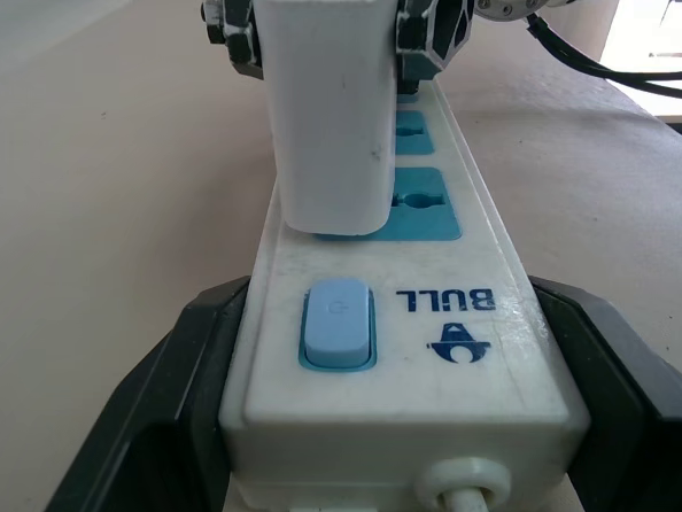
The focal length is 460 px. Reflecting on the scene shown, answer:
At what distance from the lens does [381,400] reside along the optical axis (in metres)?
0.071

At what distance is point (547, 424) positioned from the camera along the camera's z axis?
6.7 cm

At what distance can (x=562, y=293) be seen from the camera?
0.085m

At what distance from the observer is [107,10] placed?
43.2 cm

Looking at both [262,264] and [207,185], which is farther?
[207,185]

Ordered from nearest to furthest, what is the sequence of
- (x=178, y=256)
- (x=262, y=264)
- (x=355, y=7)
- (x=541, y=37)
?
(x=355, y=7), (x=262, y=264), (x=178, y=256), (x=541, y=37)

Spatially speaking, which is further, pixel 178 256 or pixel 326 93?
pixel 178 256

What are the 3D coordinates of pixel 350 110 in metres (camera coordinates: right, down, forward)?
(0.002, -0.026, 0.082)

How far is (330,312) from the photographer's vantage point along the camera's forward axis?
0.082m

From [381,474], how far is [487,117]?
20.8 cm

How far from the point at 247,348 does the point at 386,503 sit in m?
0.038

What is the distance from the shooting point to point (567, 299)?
0.271 feet

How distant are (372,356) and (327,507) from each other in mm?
31

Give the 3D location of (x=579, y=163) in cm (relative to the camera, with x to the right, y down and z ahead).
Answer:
(10.6, -4.1, 20.1)

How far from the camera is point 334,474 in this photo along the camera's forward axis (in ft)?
0.251

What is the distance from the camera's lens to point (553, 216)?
6.68 inches

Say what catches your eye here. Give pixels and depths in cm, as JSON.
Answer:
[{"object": "long white power strip", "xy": [455, 315], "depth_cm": 8.5}, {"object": "boxy white charger", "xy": [323, 108], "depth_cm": 8.1}]

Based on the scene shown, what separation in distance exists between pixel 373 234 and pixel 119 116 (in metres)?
0.200
